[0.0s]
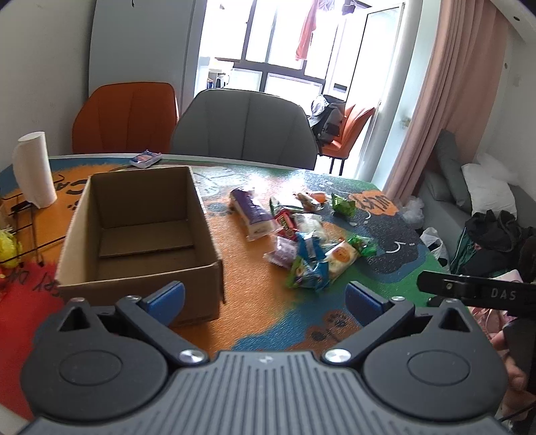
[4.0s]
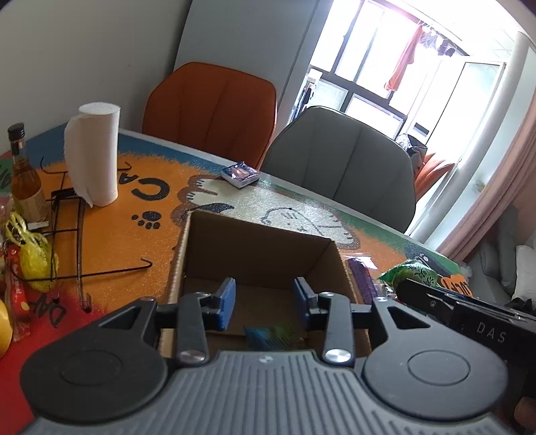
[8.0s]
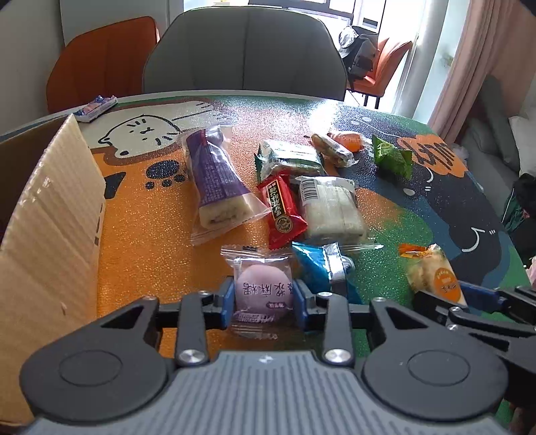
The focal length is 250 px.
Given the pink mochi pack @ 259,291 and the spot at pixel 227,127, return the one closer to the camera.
The pink mochi pack @ 259,291.
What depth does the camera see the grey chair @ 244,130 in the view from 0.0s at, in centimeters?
81.0 centimeters.
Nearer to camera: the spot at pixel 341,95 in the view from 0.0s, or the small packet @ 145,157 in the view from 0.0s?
The small packet @ 145,157 in the view from 0.0s.
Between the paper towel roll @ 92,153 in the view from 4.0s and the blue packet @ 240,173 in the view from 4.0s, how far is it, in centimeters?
28.4 centimeters.
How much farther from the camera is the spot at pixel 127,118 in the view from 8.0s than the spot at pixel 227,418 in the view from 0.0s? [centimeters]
28.3 centimeters.
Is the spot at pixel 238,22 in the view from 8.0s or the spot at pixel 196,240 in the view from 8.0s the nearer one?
The spot at pixel 196,240 in the view from 8.0s.
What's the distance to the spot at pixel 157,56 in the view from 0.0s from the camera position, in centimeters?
79.3 centimeters.
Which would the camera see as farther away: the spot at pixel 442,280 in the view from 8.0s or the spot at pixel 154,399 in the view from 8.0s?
The spot at pixel 442,280 in the view from 8.0s.
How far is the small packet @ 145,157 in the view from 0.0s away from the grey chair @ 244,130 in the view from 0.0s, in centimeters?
37.9 centimeters.
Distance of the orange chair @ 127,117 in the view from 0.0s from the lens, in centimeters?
82.3 centimeters.
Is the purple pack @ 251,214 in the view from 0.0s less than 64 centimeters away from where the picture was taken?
Yes.
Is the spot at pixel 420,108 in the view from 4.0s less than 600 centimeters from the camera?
Yes.
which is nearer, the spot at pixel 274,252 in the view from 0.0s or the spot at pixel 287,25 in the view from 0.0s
The spot at pixel 274,252 in the view from 0.0s.
